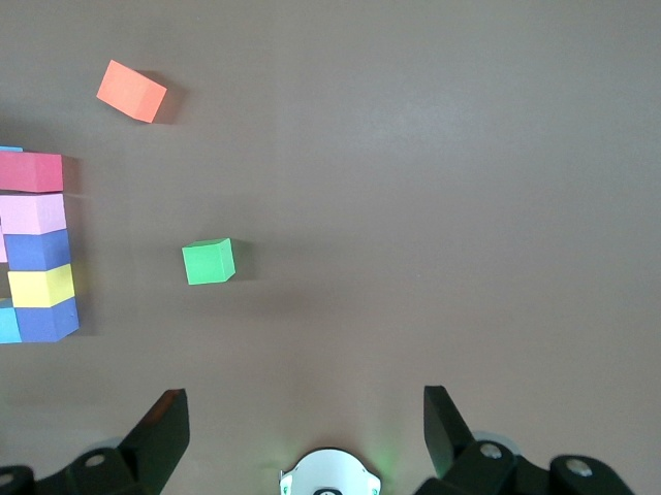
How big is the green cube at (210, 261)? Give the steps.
Actual span ≈ 7.6 cm
Edge pixels: (184, 266), (232, 258)
Span in pixels = √((232 - 184)² + (266 - 258)²) = 49 px
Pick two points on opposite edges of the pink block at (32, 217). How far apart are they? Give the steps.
Actual span ≈ 5.8 cm
Edge pixels: (32, 196), (33, 233)
Span in pixels = √((33 - 32)² + (233 - 196)²) = 37 px
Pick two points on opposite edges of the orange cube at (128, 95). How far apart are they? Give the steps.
Actual span ≈ 5.8 cm
Edge pixels: (121, 110), (139, 74)
Span in pixels = √((139 - 121)² + (110 - 74)²) = 40 px
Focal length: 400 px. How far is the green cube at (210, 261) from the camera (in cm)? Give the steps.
Depth = focal length · actual span / span in pixels = 400 · 7.6 / 49 = 62.0 cm
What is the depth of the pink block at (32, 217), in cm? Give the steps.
Depth = focal length · actual span / span in pixels = 400 · 5.8 / 37 = 62.7 cm
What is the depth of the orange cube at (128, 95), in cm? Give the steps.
Depth = focal length · actual span / span in pixels = 400 · 5.8 / 40 = 58.0 cm
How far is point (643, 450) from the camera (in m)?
0.73
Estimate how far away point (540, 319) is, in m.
0.69
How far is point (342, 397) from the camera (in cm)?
72.6
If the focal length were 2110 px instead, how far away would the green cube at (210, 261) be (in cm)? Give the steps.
Depth = focal length · actual span / span in pixels = 2110 · 7.6 / 49 = 327.3 cm
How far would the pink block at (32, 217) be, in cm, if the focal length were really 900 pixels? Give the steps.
Depth = focal length · actual span / span in pixels = 900 · 5.8 / 37 = 141.1 cm
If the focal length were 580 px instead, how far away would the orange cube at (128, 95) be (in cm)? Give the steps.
Depth = focal length · actual span / span in pixels = 580 · 5.8 / 40 = 84.1 cm
